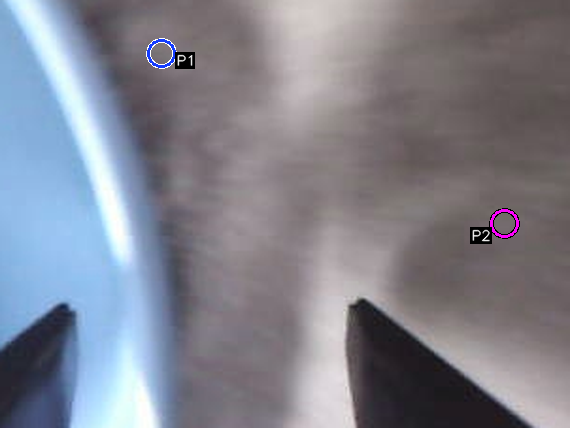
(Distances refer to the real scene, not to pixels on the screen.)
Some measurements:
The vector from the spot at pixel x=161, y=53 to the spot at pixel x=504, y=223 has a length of 59 millimeters.
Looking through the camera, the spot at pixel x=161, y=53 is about 136 millimeters away.
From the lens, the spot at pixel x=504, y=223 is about 120 millimeters away.
